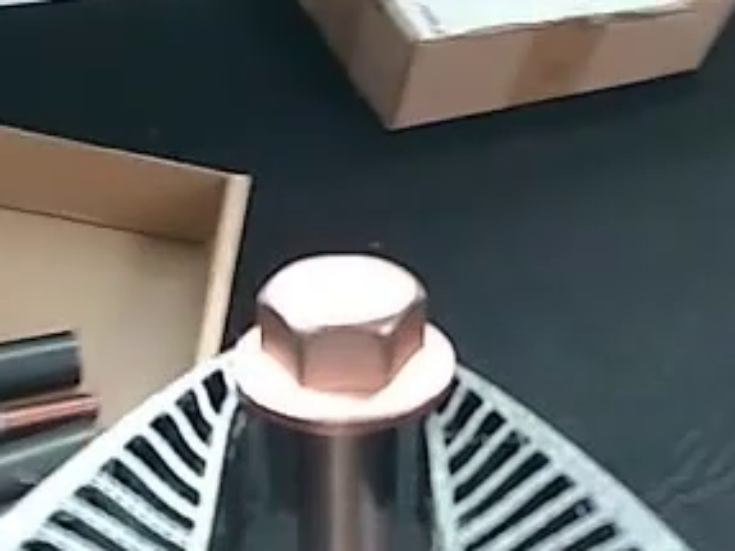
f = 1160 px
Q: Camera-wise, the spot at pixel [231, 90] or the copper bolt at [354, 339], which is closer?
A: copper bolt at [354, 339]
Q: Is the spot at pixel [651, 65] more in the foreground than the spot at pixel [495, 331]?
A: no
Q: From the camera, how far is the spot at pixel [259, 93], in meters? No need to be exact. Leave out the unit.
A: 0.51
Q: Give the depth of the spot at pixel [500, 8] relative to the camera. Use meters. No need to be exact. Leave out the unit.
A: 0.53
Q: Give me the range from the camera to the spot at pixel [498, 119]. Use meters. No need to be exact. Leave out the unit.
A: 0.54
Q: Say the depth of the spot at pixel [469, 342]. Use meters. No need to be exact. Leave out the unit.
A: 0.45
